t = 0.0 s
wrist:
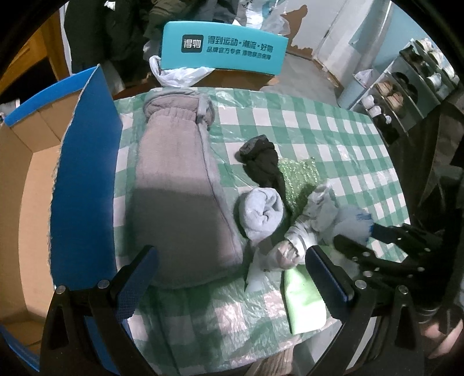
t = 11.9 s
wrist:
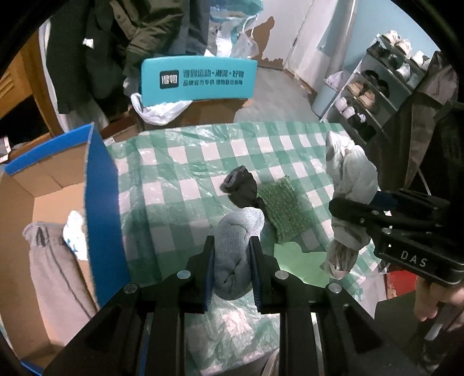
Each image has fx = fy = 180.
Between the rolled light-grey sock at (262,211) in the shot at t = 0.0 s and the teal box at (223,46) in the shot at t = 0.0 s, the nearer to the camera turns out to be the rolled light-grey sock.
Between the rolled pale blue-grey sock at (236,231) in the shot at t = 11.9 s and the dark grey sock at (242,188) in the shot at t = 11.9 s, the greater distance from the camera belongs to the dark grey sock.
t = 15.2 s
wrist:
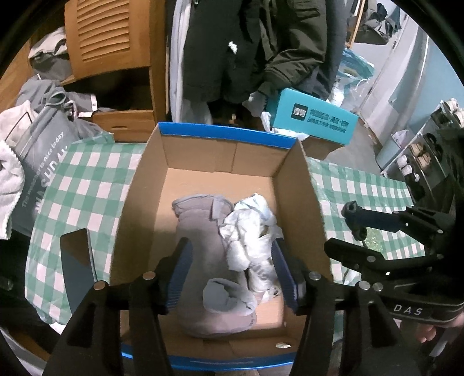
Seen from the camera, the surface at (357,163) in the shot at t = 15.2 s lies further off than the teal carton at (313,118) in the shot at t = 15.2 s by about 22.1in.
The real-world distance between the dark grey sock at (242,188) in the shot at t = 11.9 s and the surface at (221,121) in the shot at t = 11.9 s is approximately 17.2in.
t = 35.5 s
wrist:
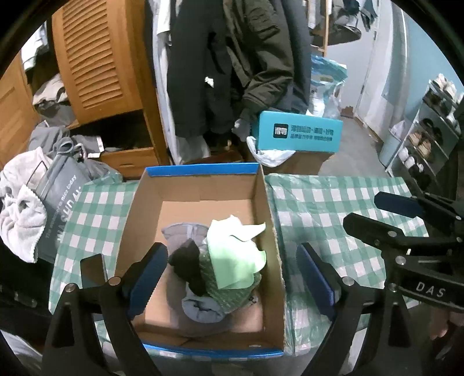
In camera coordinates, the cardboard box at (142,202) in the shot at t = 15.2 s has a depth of 8.6in.
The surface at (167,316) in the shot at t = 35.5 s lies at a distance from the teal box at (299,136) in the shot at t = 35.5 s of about 25.0in.
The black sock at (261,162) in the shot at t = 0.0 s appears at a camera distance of 8.5in.
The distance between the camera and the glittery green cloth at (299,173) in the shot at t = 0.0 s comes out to 9.8in.
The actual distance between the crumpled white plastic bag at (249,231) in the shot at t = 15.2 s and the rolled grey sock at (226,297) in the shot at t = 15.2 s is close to 3.3in.
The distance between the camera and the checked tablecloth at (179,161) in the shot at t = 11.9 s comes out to 11.2in.
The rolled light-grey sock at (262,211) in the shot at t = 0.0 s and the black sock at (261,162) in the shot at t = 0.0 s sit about 2.7in from each other.
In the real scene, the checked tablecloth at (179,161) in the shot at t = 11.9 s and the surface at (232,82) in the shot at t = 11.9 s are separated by 13.5in, point to point.
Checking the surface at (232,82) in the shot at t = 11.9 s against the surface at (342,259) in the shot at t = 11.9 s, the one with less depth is the surface at (342,259) in the shot at t = 11.9 s.
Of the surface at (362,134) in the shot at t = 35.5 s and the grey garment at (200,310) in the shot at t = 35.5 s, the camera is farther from the surface at (362,134) in the shot at t = 35.5 s.
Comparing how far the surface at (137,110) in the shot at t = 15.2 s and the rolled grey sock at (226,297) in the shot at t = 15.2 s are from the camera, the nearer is the rolled grey sock at (226,297) in the shot at t = 15.2 s.
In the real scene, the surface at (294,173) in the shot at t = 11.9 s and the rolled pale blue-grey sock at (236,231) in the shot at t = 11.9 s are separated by 11.1in, point to point.
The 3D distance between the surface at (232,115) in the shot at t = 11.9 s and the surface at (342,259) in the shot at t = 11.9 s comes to 24.1in.
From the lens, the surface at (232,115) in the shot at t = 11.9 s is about 24.4in away.
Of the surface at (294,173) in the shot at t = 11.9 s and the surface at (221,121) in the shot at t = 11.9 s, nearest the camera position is the surface at (294,173) in the shot at t = 11.9 s.
